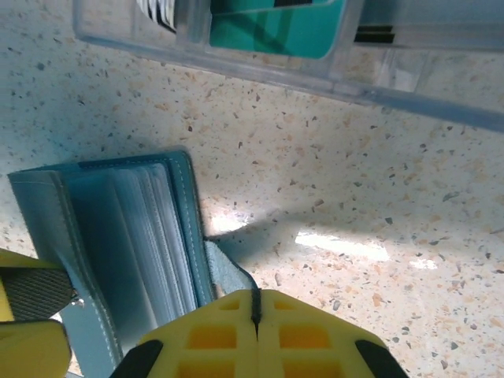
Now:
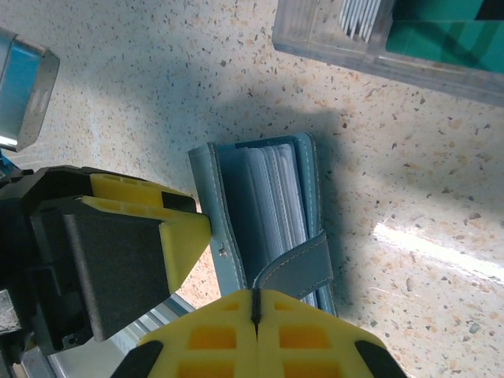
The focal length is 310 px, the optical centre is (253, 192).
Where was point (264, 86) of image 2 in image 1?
[97, 91]
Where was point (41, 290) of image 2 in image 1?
out of view
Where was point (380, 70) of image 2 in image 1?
[215, 69]
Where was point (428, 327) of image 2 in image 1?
hidden
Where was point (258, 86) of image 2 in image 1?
[89, 92]
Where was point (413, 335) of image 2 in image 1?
hidden
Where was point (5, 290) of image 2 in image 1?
out of view
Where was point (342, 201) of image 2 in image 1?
[202, 209]
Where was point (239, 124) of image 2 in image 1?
[74, 137]
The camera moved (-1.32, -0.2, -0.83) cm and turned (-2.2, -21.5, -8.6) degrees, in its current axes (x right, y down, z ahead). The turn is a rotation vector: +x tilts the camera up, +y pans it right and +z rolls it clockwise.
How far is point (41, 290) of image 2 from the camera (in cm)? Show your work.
Match in image 1: out of view, so can't triangulate
Depth ~ 12.6 cm
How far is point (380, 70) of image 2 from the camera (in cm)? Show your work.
Match in image 1: (215, 69)
Lens distortion: small
Corrected for the turn = (215, 69) rotated by (2.2, 21.5, 8.6) degrees = (354, 55)
Shift in x = 354 - 380 = -26 px
Pixels from centre = 354 - 253 = 101 px
Depth = (focal length * move right - pixels from centre * move ahead) / shift = (310 * (-1.32) - 101 * (-0.83)) / (-26) = (-409.2 - (-83.83)) / (-26) = -325.37 / (-26) = 12.5 cm
